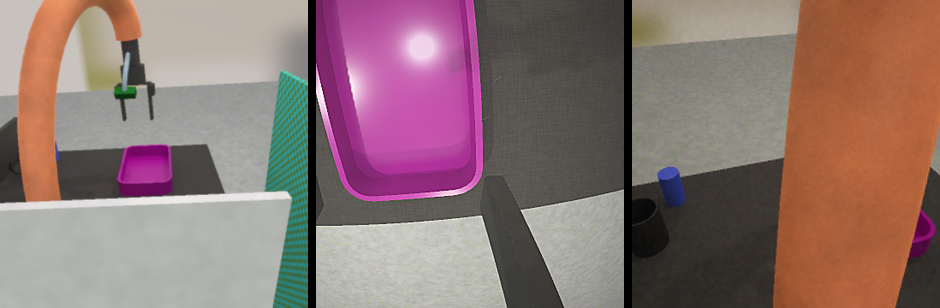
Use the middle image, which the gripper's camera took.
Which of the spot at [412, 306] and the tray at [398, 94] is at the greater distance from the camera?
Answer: The spot at [412, 306]
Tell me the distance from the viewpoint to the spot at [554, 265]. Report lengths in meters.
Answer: Approx. 1.837 meters
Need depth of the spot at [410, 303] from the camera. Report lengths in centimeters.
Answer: Approx. 185.7 centimeters
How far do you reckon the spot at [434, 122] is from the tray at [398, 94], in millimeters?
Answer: Approx. 56 millimeters
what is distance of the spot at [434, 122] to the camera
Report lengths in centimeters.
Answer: Approx. 29.9 centimeters
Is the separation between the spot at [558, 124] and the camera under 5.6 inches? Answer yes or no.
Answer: No
